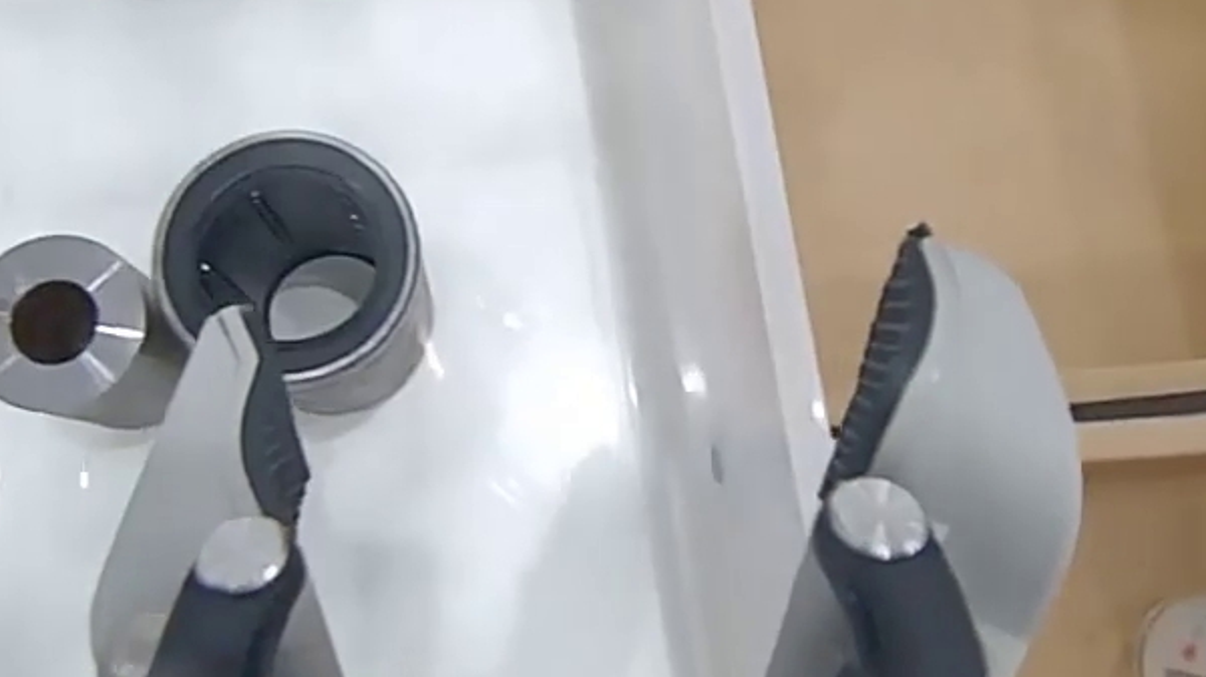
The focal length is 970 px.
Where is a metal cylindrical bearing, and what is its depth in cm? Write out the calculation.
Location: (63, 332)
Endpoints: (58, 414), (92, 242)
Size in the image = sqrt((92 - 58)^2 + (414 - 242)^2) = 175 px
Physical size: about 3.7 cm
Distance = focal length * physical size / size in the image = 970 * 3.7 / 175 = 20.5 cm
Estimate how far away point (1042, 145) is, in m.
0.29
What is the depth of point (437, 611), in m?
0.25
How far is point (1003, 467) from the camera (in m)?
0.10
